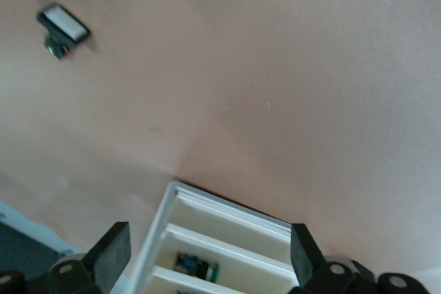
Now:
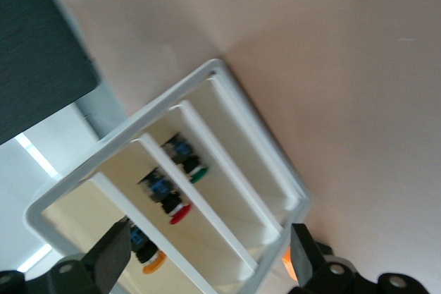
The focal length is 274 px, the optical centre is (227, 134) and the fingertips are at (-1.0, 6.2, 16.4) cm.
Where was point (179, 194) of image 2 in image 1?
out of view
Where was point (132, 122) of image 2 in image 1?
[140, 264]
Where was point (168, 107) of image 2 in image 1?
[160, 236]
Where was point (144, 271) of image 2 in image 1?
out of view
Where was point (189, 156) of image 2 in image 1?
[198, 265]
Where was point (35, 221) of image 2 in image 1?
out of view
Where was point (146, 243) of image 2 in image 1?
out of view
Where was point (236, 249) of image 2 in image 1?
out of view
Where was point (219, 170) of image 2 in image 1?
[226, 259]
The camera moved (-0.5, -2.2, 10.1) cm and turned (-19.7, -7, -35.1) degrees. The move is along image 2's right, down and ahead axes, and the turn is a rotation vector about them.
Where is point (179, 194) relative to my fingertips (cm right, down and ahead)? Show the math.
Match in image 1: out of view, so can't triangulate
Depth by eye ≈ 38.7 cm
Right of the camera = (x - centre x) × depth / focal length = (179 - 227) × 38.7 / 274 = -6.8 cm
Down from the camera = (y - centre y) × depth / focal length = (194 - 134) × 38.7 / 274 = 8.5 cm
From the fingertips = (right, down, depth) - fingertips = (-6.8, 8.5, 38.7) - (-1.0, 6.2, 16.4) = (-5.8, 2.3, 22.3) cm
Is that point where the fingertips would close? no
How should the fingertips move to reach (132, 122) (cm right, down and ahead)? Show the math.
Match in image 1: (140, 264)
Lens distortion: small
Without the rotation = (140, 264) rotated by (19.7, 7, 35.1) degrees = (152, 109)
Shift in x = 152 - 132 = 20 px
Pixels from centre = 152 - 227 = -75 px
Depth = (focal length × move right - pixels from centre × move ahead) / shift = (274 × (-0.5) - (-75) × 10.1) / 20 = (-137 - (-757.5)) / 20 = 620.5 / 20 = 31.0 cm
Right of the camera = (x - centre x) × depth / focal length = (132 - 227) × 31.0 / 274 = -10.7 cm
Down from the camera = (y - centre y) × depth / focal length = (122 - 134) × 31.0 / 274 = -1.4 cm
From the fingertips = (right, down, depth) - fingertips = (-10.7, -1.4, 31.0) - (-1.0, 6.2, 16.4) = (-9.7, -7.6, 14.6) cm
Is that point where the fingertips would close? no
